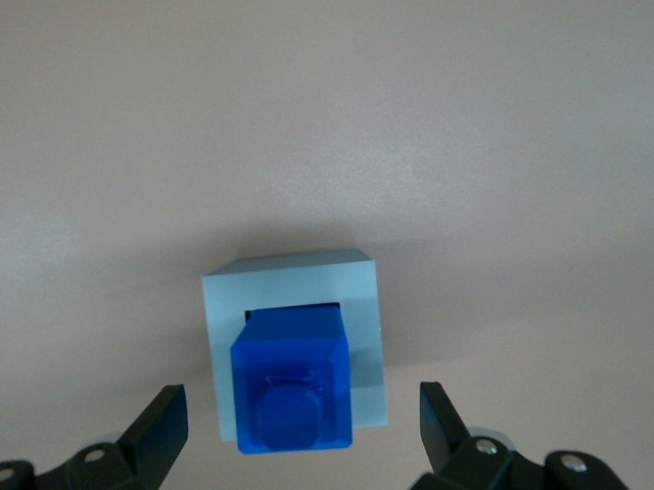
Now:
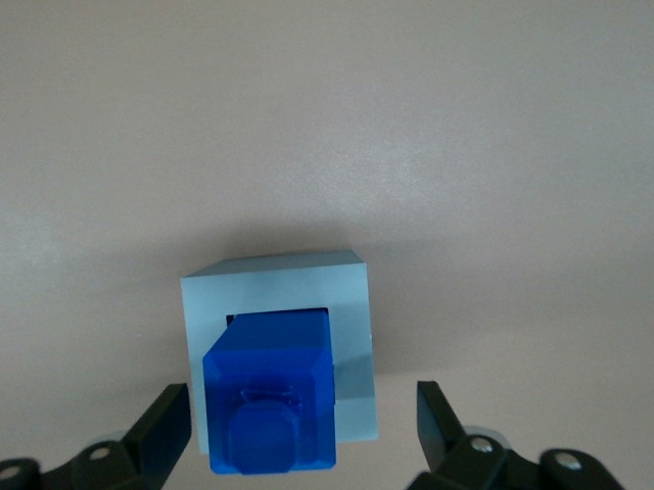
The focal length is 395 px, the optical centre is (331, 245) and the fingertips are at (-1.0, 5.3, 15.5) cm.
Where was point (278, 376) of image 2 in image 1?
[300, 363]
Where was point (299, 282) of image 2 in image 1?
[312, 279]
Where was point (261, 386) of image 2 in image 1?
[284, 372]
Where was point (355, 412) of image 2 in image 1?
[366, 400]
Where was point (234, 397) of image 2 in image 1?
[260, 383]
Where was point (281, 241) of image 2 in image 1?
[291, 241]
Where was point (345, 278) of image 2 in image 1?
[356, 275]
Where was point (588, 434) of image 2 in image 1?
[586, 421]
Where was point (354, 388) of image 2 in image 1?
[365, 377]
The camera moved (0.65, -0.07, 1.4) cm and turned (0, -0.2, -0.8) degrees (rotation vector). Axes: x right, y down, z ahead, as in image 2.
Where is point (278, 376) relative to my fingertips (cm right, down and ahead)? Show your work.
Match in image 1: (300, 363)
Lens distortion: small
With the camera's turn undone = (300, 363) rotated by (0, 0.2, 0.8) degrees = (300, 363)
Shift in x = 300 - 278 = 22 px
Pixels from centre = 300 - 331 = -31 px
Depth = (focal length × move right - pixels from centre × move ahead) / shift = (395 × 0.65 - (-31) × 1.4) / 22 = (256.75 - (-43.4)) / 22 = 300.15 / 22 = 13.6 cm
Right of the camera = (x - centre x) × depth / focal length = (278 - 331) × 13.6 / 395 = -1.8 cm
Down from the camera = (y - centre y) × depth / focal length = (376 - 245) × 13.6 / 395 = 4.5 cm
Offset = (right, down, depth) - fingertips = (-1.8, 4.5, 13.6) - (-1.0, 5.3, 15.5) = (-0.8, -0.8, -1.9) cm
If I closed now, would that point be between the fingertips? maybe
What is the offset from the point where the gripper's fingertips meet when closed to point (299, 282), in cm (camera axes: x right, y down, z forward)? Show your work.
Match in image 1: (312, 279)
Lens distortion: small
With the camera's turn undone = (312, 279) rotated by (0, 0.2, 0.8) degrees = (313, 279)
Shift in x = 313 - 299 = 14 px
Pixels from centre = 313 - 331 = -18 px
Depth = (focal length × move right - pixels from centre × move ahead) / shift = (395 × 0.65 - (-18) × 1.4) / 14 = (256.75 - (-25.2)) / 14 = 281.95 / 14 = 20.1 cm
Right of the camera = (x - centre x) × depth / focal length = (299 - 331) × 20.1 / 395 = -1.6 cm
Down from the camera = (y - centre y) × depth / focal length = (282 - 245) × 20.1 / 395 = 1.9 cm
Offset = (right, down, depth) - fingertips = (-1.6, 1.9, 20.1) - (-1.0, 5.3, 15.5) = (-0.6, -3.4, 4.6) cm
If I closed now, would that point be between the fingertips? no
